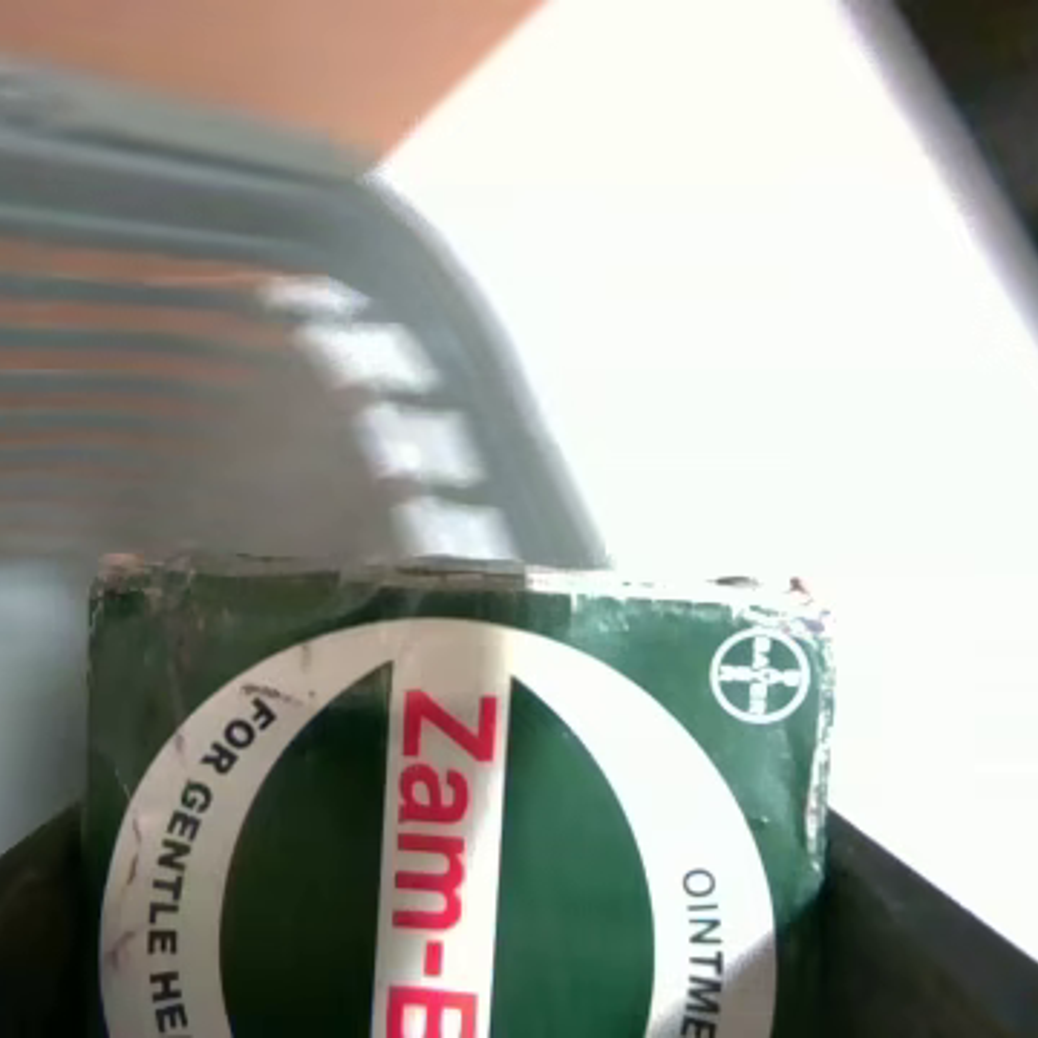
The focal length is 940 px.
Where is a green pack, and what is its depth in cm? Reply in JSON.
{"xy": [457, 811], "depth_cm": 7.5}
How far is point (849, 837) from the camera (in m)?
0.08
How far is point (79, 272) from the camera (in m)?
0.29
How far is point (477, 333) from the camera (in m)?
0.34
